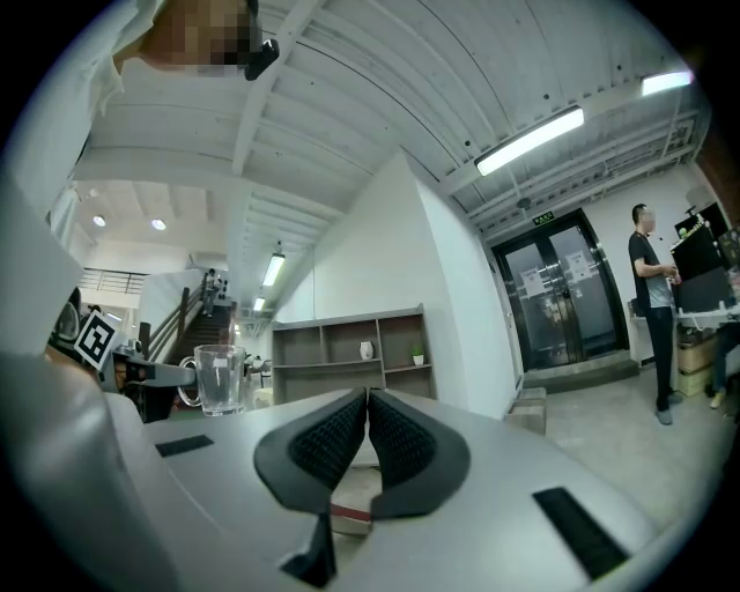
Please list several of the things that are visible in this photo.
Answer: Glass mug, shelf, plant, double doors, staircase, people
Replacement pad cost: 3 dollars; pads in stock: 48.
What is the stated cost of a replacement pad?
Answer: 3 dollars
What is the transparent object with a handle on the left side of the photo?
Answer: A glass mug
closer to camera: the cup near 220,379 or the spot at 495,327? Answer in a sentence.
Answer: Of the cup near 220,379 and the spot at 495,327, the one in front from the camera's view is the cup near 220,379.
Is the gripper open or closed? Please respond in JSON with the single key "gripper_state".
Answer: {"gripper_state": "closed"}
